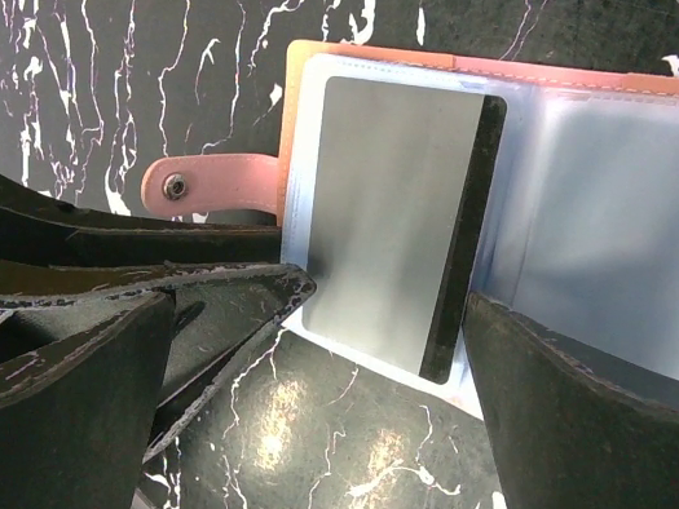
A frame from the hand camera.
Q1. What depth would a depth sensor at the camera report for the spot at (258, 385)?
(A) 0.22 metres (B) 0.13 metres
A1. (A)

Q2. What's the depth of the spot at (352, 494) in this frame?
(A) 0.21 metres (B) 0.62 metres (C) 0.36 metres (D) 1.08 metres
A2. (A)

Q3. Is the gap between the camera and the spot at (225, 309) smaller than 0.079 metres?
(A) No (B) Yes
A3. (A)

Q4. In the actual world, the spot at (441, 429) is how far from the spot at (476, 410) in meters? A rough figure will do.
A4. 0.02 metres

